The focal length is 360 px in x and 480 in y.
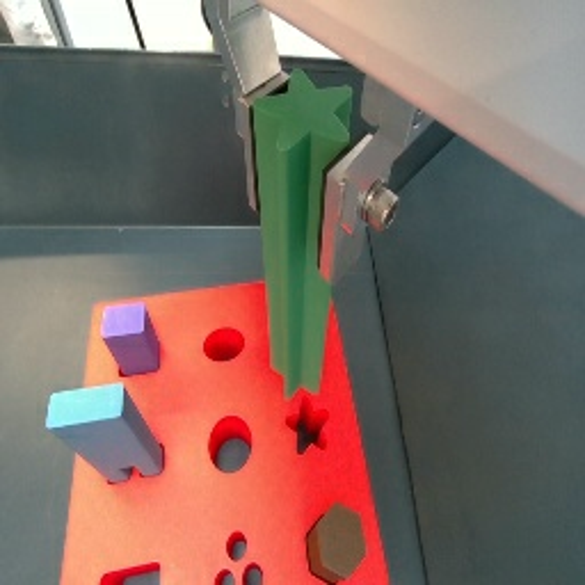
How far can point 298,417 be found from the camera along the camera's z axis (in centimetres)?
31.5

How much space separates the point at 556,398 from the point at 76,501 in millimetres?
367

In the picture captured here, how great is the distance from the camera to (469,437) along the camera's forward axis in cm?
30.3

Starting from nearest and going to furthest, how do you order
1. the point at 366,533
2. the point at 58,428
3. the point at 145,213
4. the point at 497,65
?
the point at 497,65, the point at 58,428, the point at 366,533, the point at 145,213

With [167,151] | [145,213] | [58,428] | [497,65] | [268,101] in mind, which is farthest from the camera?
[145,213]

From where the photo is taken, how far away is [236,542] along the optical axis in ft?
0.941

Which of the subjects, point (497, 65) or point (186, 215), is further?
point (186, 215)

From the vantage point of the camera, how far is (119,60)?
34.2 centimetres

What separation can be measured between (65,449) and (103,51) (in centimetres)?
28.4

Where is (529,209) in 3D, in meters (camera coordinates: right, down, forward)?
(0.219, -0.056, 0.318)

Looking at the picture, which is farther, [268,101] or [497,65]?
[268,101]

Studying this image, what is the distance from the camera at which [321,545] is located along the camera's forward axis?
22.0 cm

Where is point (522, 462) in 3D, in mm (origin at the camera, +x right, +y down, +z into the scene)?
(181, 98, 271)

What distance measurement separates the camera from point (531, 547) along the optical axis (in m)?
0.254

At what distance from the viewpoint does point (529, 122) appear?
6.2 cm

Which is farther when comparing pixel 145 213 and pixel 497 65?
pixel 145 213

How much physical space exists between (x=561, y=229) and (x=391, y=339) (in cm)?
16.6

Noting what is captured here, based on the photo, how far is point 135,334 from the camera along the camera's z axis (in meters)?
0.273

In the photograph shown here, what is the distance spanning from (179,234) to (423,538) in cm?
35.5

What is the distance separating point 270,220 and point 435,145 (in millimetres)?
328

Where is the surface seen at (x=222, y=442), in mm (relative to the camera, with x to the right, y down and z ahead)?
(-58, 103, 325)

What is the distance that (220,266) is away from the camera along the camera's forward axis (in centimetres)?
42.3

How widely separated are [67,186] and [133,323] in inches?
8.62
